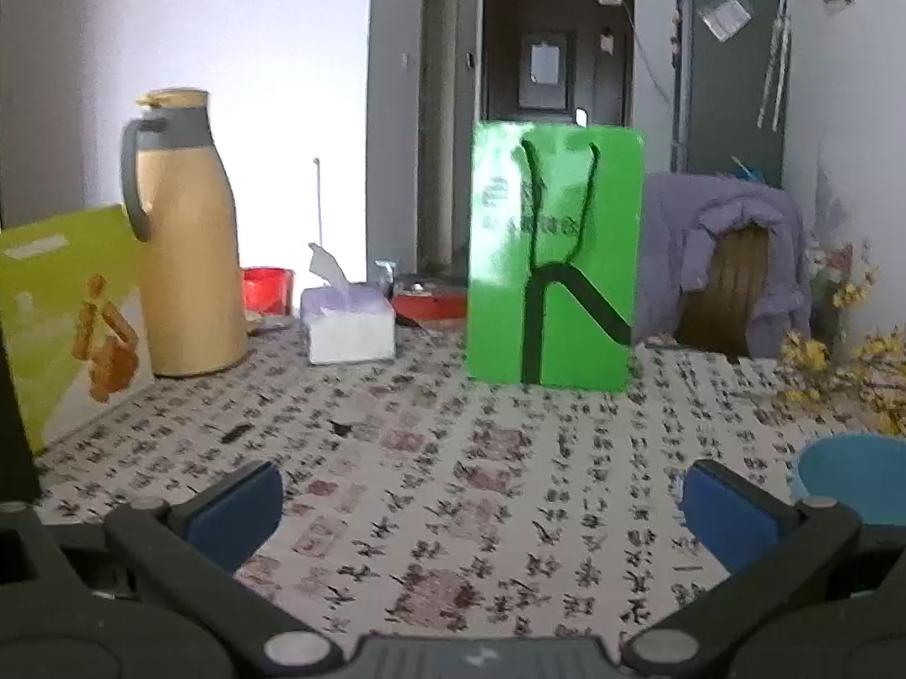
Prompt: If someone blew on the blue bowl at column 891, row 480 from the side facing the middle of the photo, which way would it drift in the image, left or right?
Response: right

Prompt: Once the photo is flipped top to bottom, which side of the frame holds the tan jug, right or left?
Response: left

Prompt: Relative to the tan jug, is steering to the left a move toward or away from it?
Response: toward

